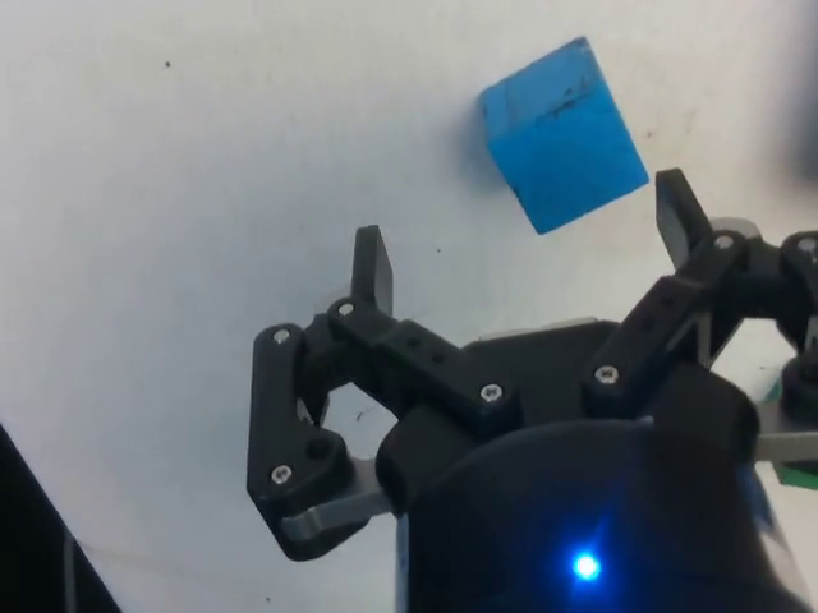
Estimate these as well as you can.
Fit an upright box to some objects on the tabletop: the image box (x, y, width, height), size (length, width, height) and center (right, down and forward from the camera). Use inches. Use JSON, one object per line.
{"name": "blue cube", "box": [481, 38, 168, 196], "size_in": [2.0, 1.9, 2.0], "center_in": [2.5, -2.9, 12.8]}

